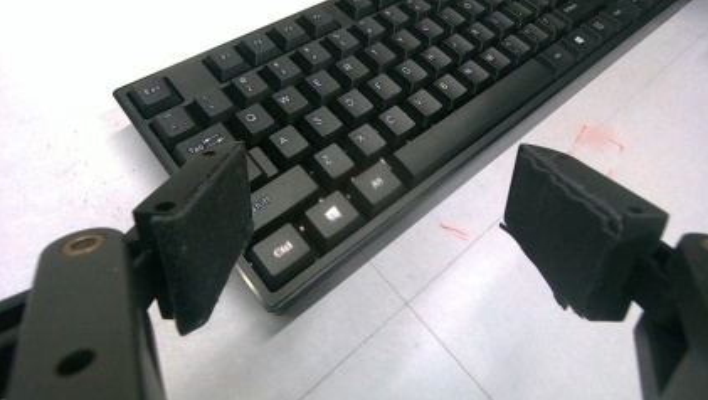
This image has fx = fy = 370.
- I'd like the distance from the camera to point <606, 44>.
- 22.2 cm
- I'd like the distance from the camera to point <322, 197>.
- 15.1 cm
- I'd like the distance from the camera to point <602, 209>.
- 7.2 cm
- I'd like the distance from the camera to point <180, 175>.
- 8.5 cm
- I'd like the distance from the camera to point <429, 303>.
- 14.8 cm
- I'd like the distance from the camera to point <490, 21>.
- 21.2 cm
